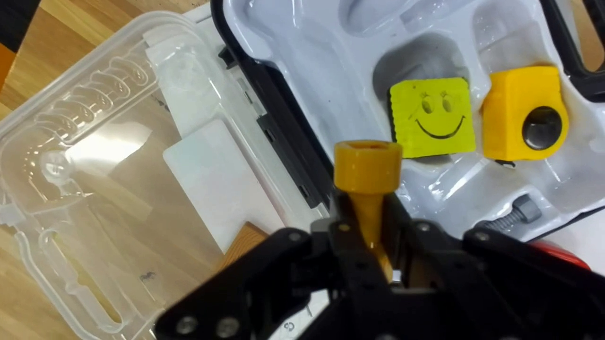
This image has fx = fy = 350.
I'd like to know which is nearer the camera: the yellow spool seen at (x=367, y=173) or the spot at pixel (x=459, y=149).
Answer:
The yellow spool seen at (x=367, y=173).
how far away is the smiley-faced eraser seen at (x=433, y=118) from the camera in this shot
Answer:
About 0.227 m.
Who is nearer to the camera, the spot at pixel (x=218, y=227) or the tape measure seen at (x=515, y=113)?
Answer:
The tape measure seen at (x=515, y=113).
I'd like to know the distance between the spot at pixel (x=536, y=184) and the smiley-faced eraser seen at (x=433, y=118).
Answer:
About 0.099 m.
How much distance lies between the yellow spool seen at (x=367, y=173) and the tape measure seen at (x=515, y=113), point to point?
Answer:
About 0.147 m.
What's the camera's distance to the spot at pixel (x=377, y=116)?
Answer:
About 0.240 m.
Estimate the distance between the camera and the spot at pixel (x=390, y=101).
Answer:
About 0.237 m.
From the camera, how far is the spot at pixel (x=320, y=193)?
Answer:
About 0.257 m.
